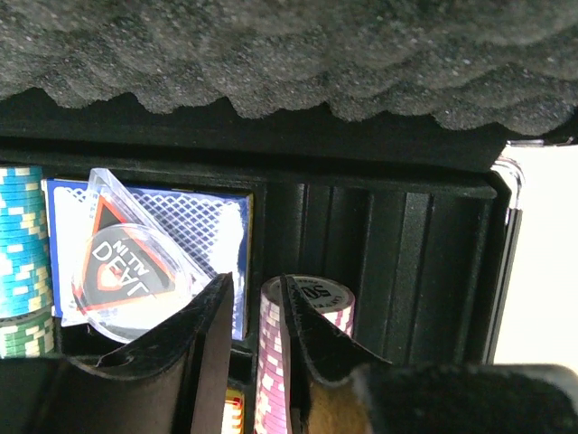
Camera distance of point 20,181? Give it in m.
0.161

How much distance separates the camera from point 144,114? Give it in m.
0.142

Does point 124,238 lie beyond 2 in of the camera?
yes

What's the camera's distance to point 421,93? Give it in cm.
10.8

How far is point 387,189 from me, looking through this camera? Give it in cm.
14.2

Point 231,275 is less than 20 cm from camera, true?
yes

